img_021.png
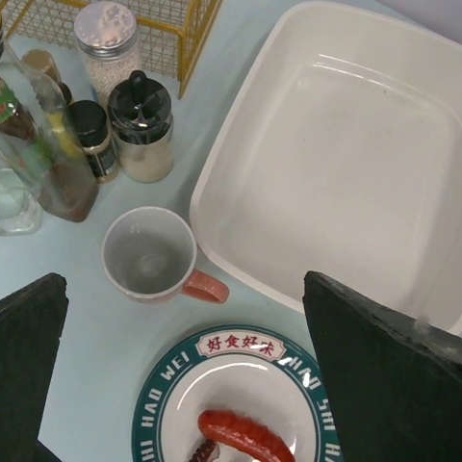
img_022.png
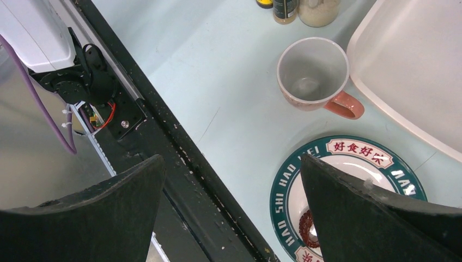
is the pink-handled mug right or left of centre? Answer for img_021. left
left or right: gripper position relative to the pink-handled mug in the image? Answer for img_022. left
